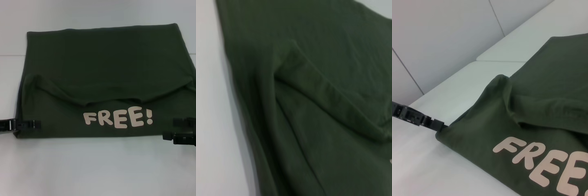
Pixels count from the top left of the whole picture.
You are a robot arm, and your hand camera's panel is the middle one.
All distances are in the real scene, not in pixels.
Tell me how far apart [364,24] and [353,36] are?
92 mm

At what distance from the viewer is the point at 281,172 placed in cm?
20.9

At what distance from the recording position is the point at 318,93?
29.4 centimetres

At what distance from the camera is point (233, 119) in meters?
0.208

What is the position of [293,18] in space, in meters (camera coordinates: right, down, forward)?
(-0.001, -0.113, 0.356)

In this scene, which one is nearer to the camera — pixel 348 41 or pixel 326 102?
pixel 326 102

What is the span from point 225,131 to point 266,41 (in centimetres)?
12.9

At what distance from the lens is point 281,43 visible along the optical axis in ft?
0.969

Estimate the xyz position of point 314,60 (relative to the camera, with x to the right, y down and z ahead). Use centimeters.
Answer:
(2.7, -4.9, 33.2)

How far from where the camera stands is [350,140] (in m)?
0.283

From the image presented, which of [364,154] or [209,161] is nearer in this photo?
[209,161]

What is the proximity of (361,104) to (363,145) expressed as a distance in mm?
65

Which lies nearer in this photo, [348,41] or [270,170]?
[270,170]

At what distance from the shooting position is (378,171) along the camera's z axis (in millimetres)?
279

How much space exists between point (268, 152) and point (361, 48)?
31.3cm

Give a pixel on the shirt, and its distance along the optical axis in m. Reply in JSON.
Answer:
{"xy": [324, 106], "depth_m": 0.288}

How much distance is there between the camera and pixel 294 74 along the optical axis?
0.284 metres

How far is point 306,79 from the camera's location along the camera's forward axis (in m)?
0.293
